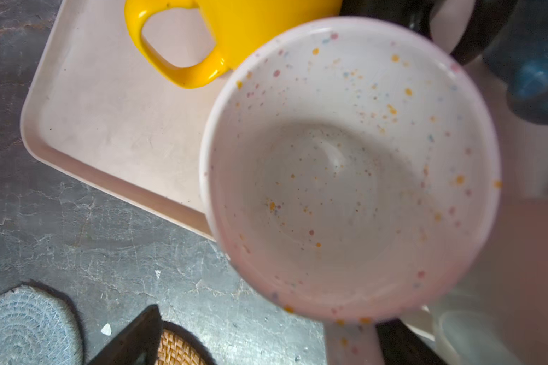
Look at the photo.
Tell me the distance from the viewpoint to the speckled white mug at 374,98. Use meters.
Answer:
It's 0.098 meters away.
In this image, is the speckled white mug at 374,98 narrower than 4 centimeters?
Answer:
No
